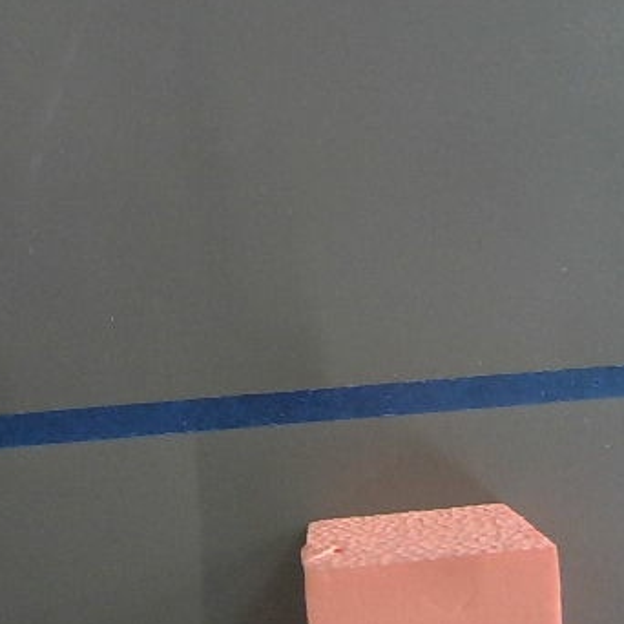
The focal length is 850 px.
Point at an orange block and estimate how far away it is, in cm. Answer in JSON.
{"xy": [435, 606], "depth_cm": 19.2}
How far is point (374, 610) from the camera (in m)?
0.191
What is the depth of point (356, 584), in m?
0.191
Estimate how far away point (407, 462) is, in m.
0.253
